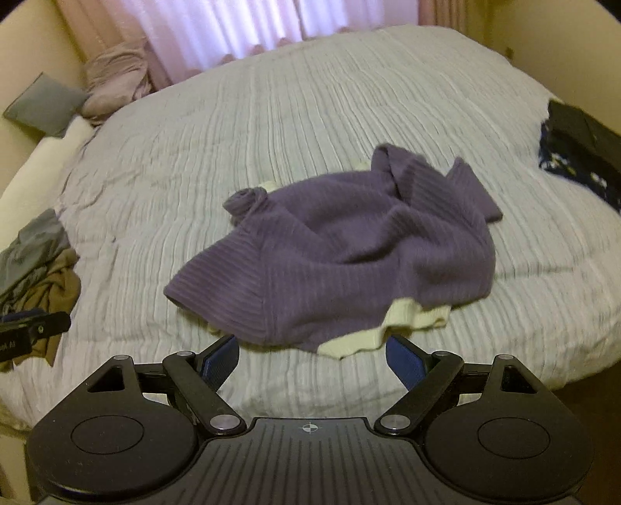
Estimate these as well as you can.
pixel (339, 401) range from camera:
34.4cm
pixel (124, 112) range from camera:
111.7cm
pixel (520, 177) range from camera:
48.7cm
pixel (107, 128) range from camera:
106.7cm
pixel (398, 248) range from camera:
40.4cm
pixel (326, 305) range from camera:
38.5cm
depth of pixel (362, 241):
43.4cm
